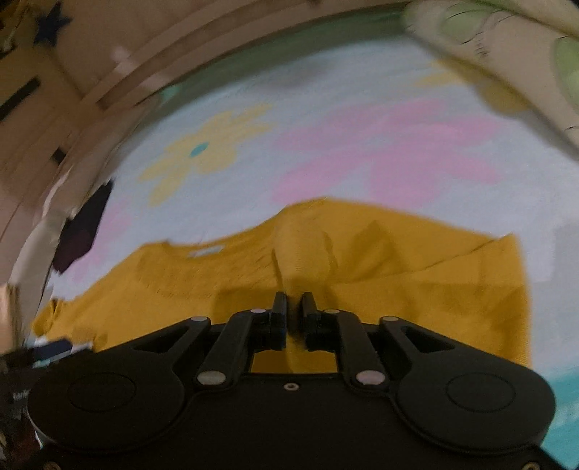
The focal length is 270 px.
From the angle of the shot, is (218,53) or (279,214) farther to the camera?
(218,53)

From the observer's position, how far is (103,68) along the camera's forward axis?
0.773 metres

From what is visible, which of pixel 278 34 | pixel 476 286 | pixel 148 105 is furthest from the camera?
pixel 148 105

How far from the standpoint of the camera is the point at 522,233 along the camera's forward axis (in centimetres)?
17.4

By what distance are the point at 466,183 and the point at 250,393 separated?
26.0 cm

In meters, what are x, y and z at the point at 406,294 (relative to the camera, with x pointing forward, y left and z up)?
(0.188, -0.082, -0.042)

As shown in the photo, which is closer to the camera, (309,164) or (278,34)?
(309,164)

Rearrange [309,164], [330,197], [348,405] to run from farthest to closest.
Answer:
[309,164], [330,197], [348,405]

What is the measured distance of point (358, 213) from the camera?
9.54 inches

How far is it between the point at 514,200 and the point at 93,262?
0.651m

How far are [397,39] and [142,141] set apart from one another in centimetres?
74.5

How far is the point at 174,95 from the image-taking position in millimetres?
824

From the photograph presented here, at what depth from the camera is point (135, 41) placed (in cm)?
71.2

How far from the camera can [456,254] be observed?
0.623 feet

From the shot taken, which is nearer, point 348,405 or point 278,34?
point 348,405

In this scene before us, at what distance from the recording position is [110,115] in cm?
89.0

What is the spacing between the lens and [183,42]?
751 millimetres

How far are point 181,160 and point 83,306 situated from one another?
333 millimetres

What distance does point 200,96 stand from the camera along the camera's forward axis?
2.248ft

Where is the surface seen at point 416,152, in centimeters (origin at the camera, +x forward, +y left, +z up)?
(27.0, -13.3, 9.4)

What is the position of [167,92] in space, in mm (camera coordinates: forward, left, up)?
(880, 510, 575)

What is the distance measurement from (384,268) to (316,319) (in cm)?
12.3

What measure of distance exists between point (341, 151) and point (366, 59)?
30.5cm
